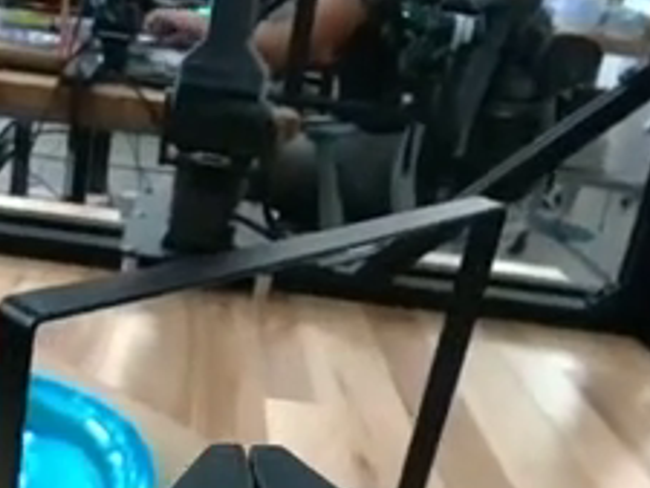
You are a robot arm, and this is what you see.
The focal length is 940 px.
Prompt: Give me the range from the camera to the surface at <541, 168>.
Options: 762 millimeters | 448 millimeters | 1295 millimeters | 2203 millimeters
Response: 762 millimeters

Prompt: Estimate depth: the surface at <223, 238>.
Options: 484 millimeters | 751 millimeters
Response: 751 millimeters

Prompt: Out of the surface at <515, 382> and the surface at <56, 102>, which one is the farther away?
Options: the surface at <515, 382> | the surface at <56, 102>
Response: the surface at <56, 102>

Prompt: What distance is the surface at <518, 295> from the camera at?
Options: 1407 millimeters | 460 millimeters | 804 millimeters
Response: 804 millimeters

Prompt: I'd like to know the distance between the surface at <518, 295> and the surface at <541, 168>.
Options: 109 millimeters | 170 millimeters
Response: 109 millimeters

Prompt: i need the depth for the surface at <550, 281>
Options: 1854 millimeters | 857 millimeters
Response: 857 millimeters

Prompt: Distance of the surface at <102, 249> from the lens?
Options: 3408 millimeters | 744 millimeters | 2052 millimeters | 1236 millimeters
Response: 744 millimeters

